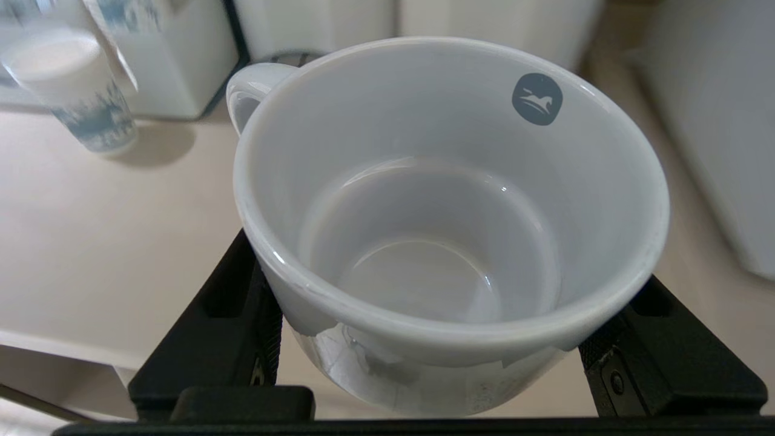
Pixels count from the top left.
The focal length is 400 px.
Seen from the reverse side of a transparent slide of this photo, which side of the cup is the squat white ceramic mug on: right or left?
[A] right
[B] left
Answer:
B
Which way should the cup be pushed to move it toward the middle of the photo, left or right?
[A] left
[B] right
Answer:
B
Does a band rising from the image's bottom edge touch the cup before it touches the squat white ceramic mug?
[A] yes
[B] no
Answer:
B
